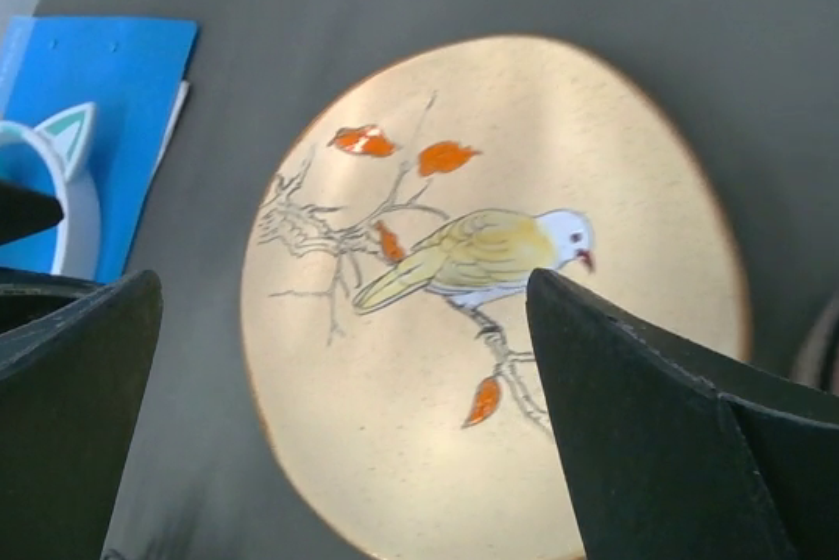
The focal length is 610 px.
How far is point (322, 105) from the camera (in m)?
0.32
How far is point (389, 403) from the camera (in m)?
0.25
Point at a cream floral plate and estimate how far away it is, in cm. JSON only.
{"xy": [481, 163], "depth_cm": 25.2}
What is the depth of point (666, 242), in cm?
20.0
